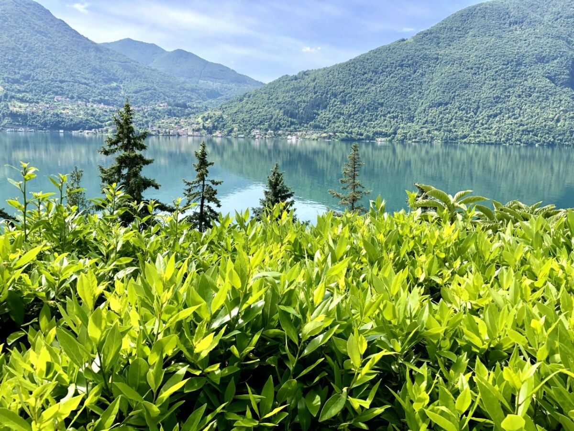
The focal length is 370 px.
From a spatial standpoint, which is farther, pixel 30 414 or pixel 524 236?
pixel 524 236

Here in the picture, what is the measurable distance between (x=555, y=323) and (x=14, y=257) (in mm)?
2064

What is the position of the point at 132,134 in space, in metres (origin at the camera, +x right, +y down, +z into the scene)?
(-9.83, -5.12, 23.72)

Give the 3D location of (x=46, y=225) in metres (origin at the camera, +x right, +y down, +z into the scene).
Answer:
(-1.55, 0.06, 2.41)

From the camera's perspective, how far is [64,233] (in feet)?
8.07

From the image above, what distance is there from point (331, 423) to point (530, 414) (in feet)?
1.79

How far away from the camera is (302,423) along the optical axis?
1.08 metres

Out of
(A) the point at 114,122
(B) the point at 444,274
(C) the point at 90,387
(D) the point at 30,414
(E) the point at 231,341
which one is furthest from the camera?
(A) the point at 114,122

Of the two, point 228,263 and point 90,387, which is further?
point 228,263

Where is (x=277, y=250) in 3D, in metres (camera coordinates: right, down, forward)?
(-0.05, 0.20, 2.07)

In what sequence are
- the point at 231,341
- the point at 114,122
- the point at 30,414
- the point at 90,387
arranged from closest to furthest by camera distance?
the point at 30,414 < the point at 90,387 < the point at 231,341 < the point at 114,122

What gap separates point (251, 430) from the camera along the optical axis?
100 cm

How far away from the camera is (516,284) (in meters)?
1.44

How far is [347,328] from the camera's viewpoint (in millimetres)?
1261

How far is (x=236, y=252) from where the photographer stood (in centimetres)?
248

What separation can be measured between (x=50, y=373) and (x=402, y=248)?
178 centimetres

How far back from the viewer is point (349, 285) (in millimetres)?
1615

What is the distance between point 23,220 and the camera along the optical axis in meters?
2.41

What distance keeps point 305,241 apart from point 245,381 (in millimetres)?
1438

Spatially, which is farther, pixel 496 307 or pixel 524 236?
pixel 524 236

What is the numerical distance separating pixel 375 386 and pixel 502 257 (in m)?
1.68

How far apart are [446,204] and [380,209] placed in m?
2.38

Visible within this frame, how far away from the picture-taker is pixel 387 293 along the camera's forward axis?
140 cm
